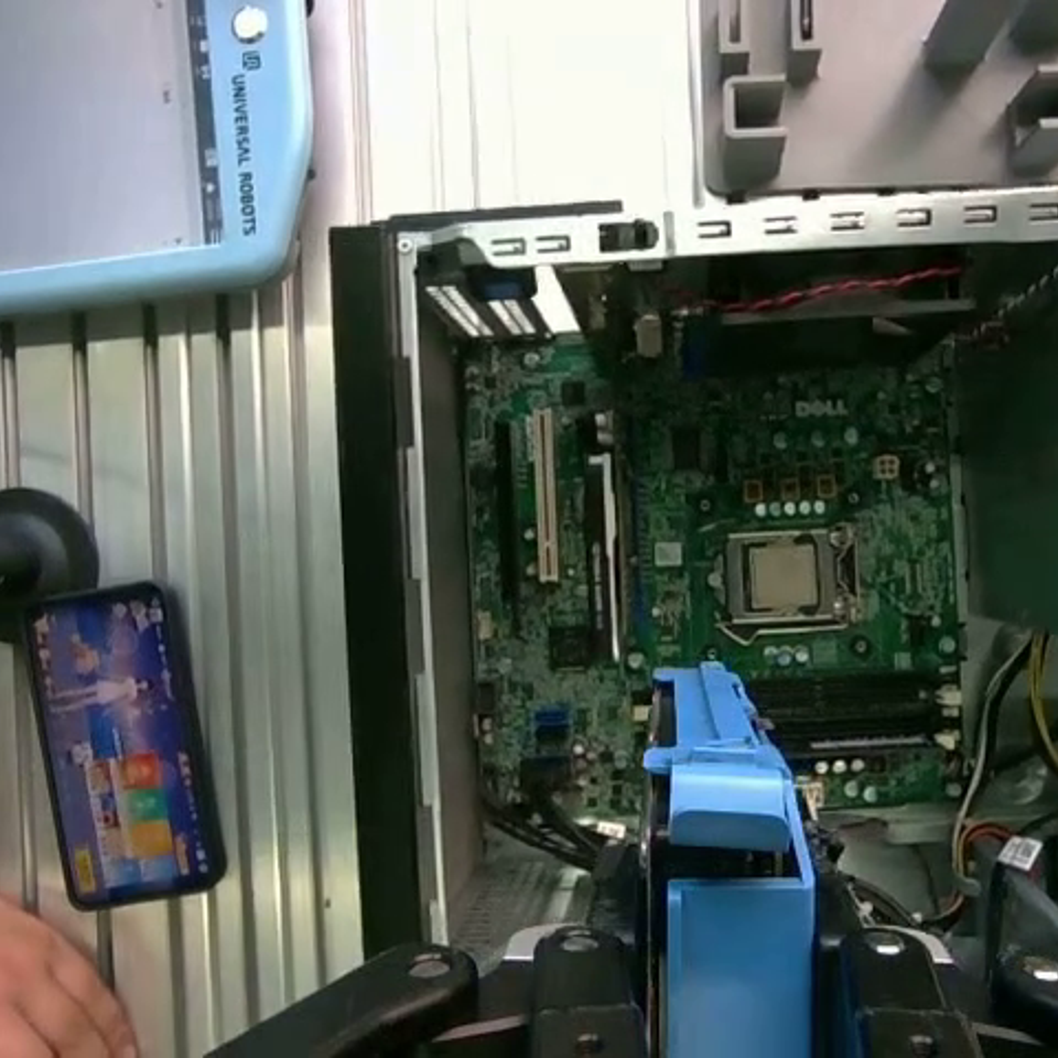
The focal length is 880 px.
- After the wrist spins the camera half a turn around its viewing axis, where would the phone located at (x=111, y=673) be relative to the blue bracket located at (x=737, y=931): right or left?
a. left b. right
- b. right
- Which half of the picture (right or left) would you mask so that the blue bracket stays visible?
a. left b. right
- a. left
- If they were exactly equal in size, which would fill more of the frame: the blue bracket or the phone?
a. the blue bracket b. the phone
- a. the blue bracket
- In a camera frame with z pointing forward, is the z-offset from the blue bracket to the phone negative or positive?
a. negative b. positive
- b. positive
